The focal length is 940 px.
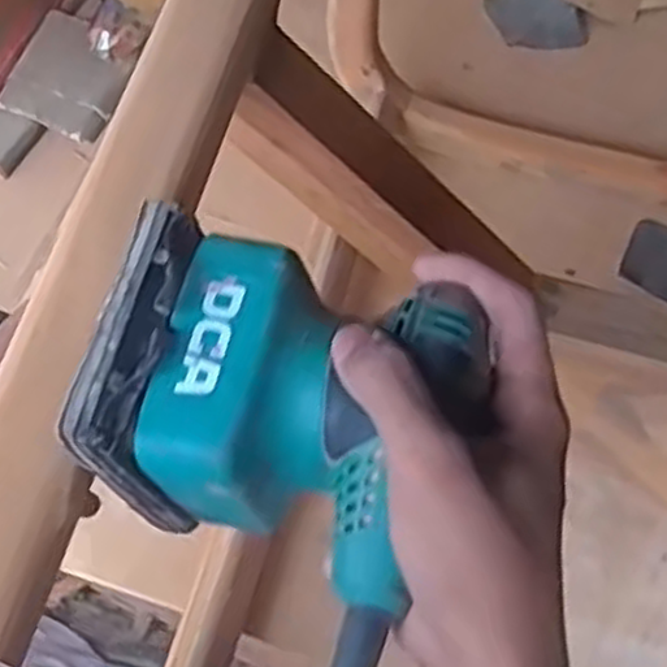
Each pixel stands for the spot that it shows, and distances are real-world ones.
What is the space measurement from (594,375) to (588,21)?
693 millimetres

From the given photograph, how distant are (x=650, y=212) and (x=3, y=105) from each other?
2.353ft

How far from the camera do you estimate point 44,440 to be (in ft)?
1.060

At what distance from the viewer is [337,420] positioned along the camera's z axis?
0.320m

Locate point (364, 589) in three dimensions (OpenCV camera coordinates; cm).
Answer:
(1.0, 8.5, 31.2)

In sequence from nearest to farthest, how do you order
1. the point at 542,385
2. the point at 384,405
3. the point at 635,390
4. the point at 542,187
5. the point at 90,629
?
the point at 384,405
the point at 542,385
the point at 635,390
the point at 542,187
the point at 90,629

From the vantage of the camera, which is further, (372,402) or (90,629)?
(90,629)

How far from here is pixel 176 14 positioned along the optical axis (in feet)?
1.364

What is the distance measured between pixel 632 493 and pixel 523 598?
64.8 centimetres

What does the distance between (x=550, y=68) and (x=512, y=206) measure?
0.222 meters

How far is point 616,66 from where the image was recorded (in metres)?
1.155

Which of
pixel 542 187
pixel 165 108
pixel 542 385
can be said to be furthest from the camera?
pixel 542 187

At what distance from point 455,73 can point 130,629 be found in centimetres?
92.0

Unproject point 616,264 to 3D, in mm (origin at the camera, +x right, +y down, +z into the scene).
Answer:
(292, -71, 1013)

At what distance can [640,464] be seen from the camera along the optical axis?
0.717 metres

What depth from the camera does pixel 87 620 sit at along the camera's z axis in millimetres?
1394

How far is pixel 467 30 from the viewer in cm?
114.5

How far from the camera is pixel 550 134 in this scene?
1.051 meters

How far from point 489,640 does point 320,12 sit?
75.9 cm

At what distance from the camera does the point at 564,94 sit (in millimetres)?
1140

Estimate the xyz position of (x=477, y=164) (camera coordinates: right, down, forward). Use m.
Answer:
(0.154, -0.182, 1.041)

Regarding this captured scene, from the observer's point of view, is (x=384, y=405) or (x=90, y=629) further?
(x=90, y=629)
